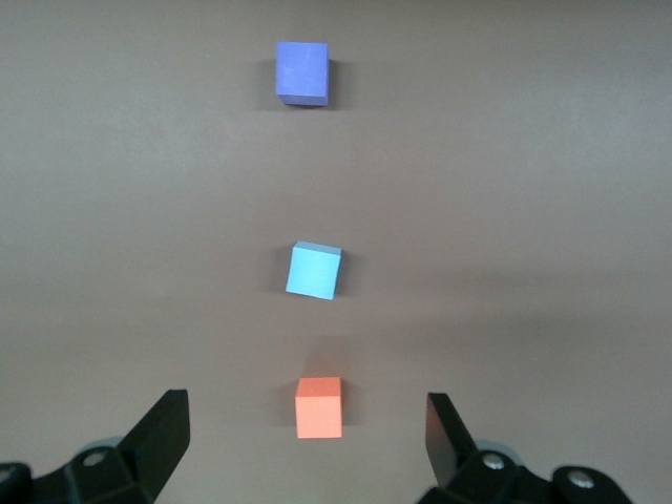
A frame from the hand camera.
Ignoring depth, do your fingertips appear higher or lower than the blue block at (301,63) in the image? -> The fingertips are lower in the image.
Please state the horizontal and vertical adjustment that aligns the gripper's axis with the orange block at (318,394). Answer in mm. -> Go 13 millimeters left and 182 millimeters down.
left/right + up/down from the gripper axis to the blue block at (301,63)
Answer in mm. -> Go 29 millimeters left and 246 millimeters up.
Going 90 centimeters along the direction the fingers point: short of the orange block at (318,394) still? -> No
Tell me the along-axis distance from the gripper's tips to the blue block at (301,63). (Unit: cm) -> Something like 34.6 centimeters.
